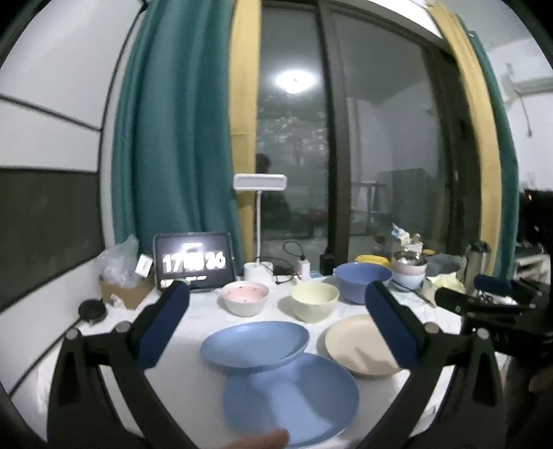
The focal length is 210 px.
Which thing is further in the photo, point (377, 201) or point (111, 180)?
point (377, 201)

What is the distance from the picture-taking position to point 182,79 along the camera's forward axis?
1.748 feet

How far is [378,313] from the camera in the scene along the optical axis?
0.296 ft

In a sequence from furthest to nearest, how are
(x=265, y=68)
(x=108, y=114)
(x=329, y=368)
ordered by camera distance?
(x=265, y=68), (x=108, y=114), (x=329, y=368)

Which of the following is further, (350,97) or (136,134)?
(350,97)

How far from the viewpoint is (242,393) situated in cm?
23.5

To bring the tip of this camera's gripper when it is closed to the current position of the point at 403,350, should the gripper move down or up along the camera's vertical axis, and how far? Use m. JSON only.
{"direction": "down", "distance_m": 0.019}

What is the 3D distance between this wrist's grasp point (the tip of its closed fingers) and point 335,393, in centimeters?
26.2

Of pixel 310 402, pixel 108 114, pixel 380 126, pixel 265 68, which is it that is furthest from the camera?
pixel 380 126

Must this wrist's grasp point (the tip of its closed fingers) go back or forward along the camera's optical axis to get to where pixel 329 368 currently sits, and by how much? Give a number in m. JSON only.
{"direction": "forward", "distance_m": 0.151}

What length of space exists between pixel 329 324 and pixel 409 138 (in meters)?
0.959

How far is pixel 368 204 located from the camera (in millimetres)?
868

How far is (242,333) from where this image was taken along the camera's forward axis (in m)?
0.399

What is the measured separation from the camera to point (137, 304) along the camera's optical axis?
17.48 inches

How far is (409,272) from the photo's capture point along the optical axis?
1.659 ft

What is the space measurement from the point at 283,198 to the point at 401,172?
1.960 feet

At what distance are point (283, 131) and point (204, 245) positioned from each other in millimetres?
524

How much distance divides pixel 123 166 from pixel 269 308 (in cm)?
61.5

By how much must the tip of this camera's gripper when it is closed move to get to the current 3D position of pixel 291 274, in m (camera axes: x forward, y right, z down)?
(0.585, 0.056, 0.144)

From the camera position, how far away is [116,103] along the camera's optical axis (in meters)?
0.459

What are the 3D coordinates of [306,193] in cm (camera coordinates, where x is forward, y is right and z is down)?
(84.5, 12.6, -11.8)

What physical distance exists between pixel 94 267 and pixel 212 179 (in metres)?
0.439

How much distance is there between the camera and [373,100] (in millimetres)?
788

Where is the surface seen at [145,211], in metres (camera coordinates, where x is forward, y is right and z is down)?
(0.606, -0.426, -0.038)

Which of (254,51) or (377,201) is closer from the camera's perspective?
(254,51)

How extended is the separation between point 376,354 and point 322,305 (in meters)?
0.160

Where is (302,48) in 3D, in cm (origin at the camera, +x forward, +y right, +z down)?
(72.8, 12.8, -80.4)
